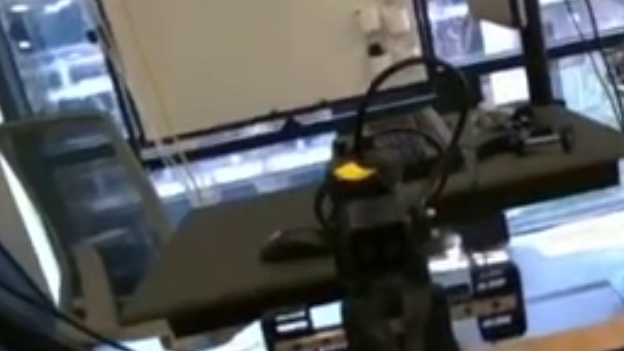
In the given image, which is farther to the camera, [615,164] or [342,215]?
[615,164]

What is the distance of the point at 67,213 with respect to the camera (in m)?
2.47

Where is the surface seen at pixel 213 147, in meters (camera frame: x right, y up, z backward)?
(-0.386, 0.107, -3.407)

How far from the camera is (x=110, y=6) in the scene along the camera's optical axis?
3254mm

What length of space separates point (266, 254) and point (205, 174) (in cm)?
222.6

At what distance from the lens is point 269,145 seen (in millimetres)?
3370

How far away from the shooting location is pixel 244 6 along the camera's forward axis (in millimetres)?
3216

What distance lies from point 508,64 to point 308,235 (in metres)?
2.51

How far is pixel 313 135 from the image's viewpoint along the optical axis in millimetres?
3354

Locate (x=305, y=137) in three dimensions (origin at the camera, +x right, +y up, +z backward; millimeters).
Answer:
(-11, 151, -3350)

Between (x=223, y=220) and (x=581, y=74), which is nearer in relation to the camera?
(x=223, y=220)

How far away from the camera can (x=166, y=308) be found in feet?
3.76

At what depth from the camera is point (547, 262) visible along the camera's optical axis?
3.40 metres

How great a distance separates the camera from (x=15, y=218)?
3451mm

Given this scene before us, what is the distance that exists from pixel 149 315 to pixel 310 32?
221.3 cm

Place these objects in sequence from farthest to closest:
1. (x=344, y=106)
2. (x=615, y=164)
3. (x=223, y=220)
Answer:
(x=344, y=106)
(x=223, y=220)
(x=615, y=164)

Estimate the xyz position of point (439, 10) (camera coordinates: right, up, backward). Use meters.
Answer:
(0.566, 0.714, -3.483)

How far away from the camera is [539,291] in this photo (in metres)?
3.09

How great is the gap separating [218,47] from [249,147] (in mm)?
416

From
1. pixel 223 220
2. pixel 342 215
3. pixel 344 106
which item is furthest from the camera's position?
pixel 344 106

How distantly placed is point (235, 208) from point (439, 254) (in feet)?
3.55

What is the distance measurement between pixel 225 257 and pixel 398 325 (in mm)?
803
